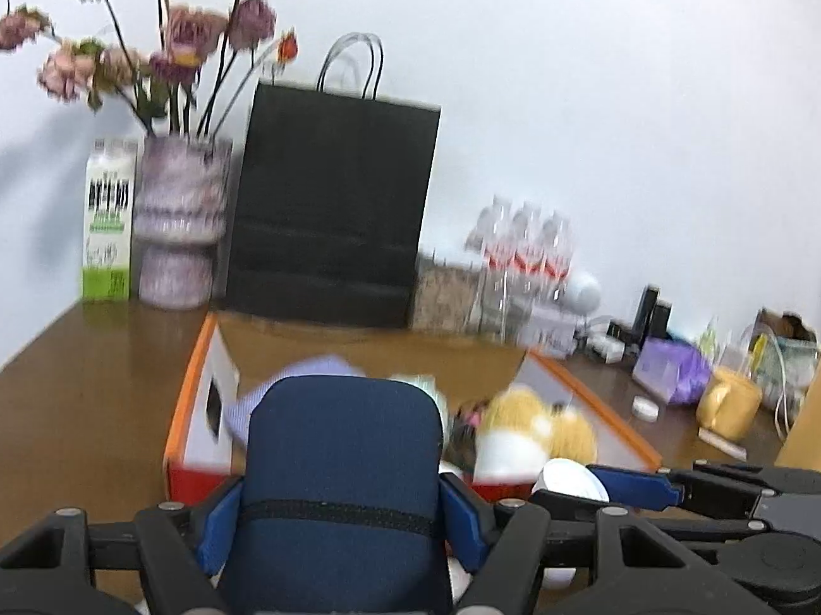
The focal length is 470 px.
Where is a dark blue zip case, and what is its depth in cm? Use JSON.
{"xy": [341, 448], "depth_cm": 12.4}
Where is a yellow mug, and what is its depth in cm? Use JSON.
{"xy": [729, 402], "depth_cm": 50.5}
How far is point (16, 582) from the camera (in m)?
0.056
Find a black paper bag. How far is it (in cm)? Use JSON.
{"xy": [331, 209], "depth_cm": 61.9}
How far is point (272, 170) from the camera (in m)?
0.589
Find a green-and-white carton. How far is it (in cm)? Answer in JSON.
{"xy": [110, 221], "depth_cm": 59.2}
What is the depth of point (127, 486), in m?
0.297
